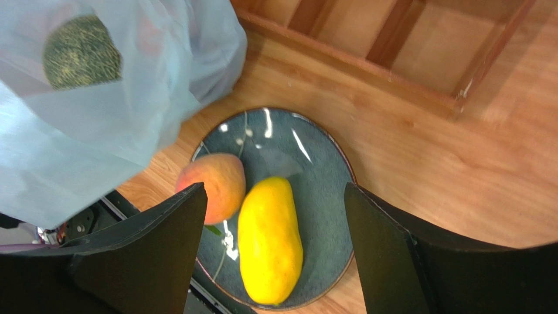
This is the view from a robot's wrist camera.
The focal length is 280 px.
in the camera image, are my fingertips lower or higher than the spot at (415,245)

higher

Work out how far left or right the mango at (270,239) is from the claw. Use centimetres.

0.4 left

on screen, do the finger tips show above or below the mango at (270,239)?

above

